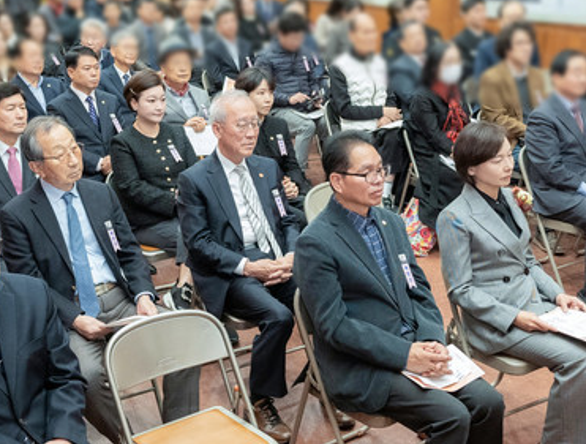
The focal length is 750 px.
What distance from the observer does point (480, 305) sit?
3260 mm

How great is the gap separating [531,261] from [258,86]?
185 cm

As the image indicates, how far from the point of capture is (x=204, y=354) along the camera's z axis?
2.85 metres

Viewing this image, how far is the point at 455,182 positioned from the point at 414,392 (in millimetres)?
2963

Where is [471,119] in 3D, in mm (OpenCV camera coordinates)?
(803, -460, 3484)

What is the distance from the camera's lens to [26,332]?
2297 mm

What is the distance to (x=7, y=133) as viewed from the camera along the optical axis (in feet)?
13.3

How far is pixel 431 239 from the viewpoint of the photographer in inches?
229

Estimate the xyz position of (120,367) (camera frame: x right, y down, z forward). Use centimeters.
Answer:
(-63, 53, 267)

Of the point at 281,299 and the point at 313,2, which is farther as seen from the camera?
the point at 281,299

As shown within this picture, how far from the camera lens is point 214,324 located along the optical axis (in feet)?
9.50

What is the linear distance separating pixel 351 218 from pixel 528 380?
1.70 meters

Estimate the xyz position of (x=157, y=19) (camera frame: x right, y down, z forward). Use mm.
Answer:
(-130, -193, 720)

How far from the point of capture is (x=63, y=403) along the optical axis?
2.36 m

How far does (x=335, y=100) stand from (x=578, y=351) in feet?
8.17

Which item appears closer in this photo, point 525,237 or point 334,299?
point 334,299

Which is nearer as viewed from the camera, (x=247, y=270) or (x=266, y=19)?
(x=266, y=19)

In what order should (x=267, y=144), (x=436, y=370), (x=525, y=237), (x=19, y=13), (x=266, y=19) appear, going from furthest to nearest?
1. (x=267, y=144)
2. (x=525, y=237)
3. (x=436, y=370)
4. (x=266, y=19)
5. (x=19, y=13)

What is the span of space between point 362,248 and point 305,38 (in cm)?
222

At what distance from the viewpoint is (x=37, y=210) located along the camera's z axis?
3.29 m

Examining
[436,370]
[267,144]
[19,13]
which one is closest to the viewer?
[19,13]

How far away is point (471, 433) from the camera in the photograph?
2.83m

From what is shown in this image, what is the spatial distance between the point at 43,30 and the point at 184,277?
11.7 feet
